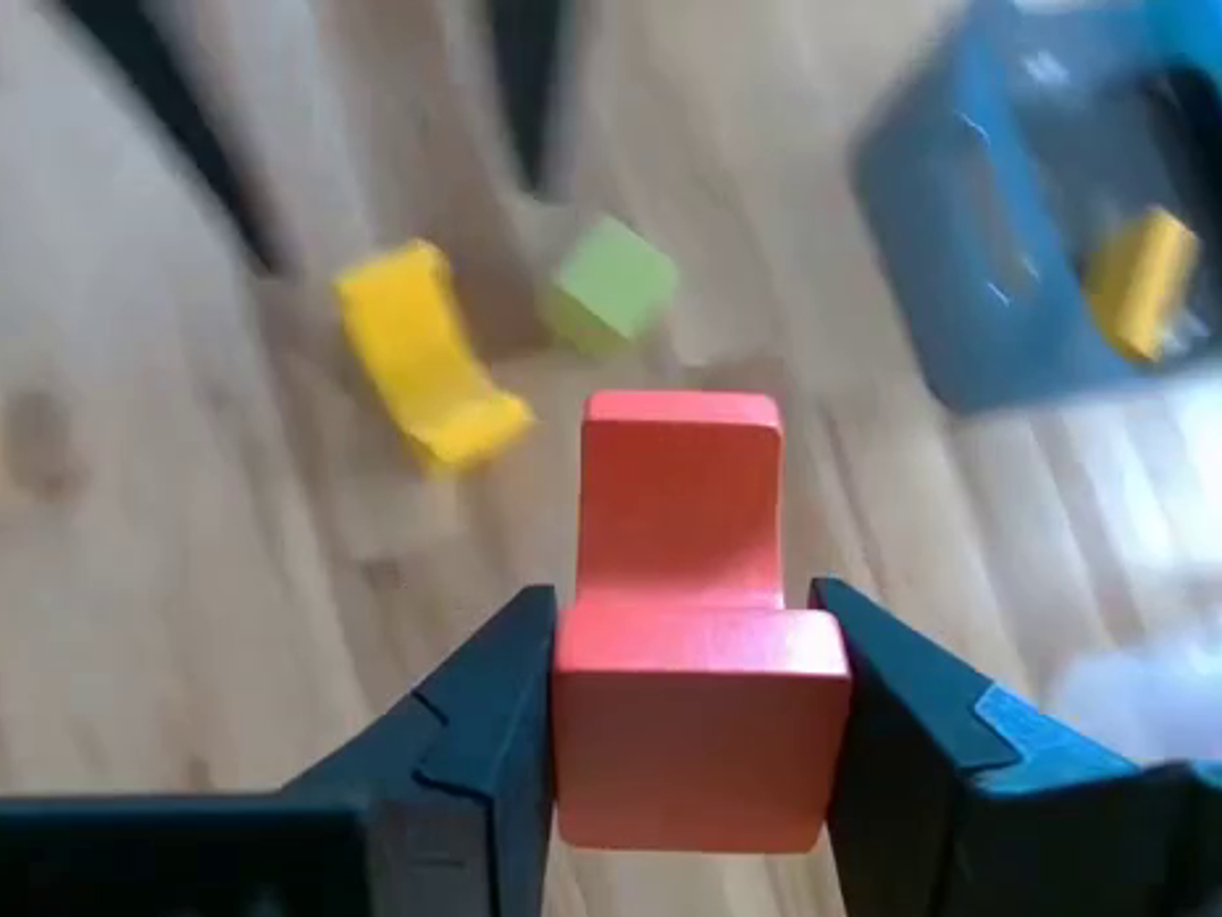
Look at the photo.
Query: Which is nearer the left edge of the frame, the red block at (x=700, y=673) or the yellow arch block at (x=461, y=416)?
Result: The yellow arch block
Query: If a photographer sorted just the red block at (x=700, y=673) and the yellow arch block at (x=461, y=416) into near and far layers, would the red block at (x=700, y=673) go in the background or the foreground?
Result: The foreground
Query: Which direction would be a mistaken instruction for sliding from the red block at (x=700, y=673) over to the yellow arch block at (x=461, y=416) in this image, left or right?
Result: Right
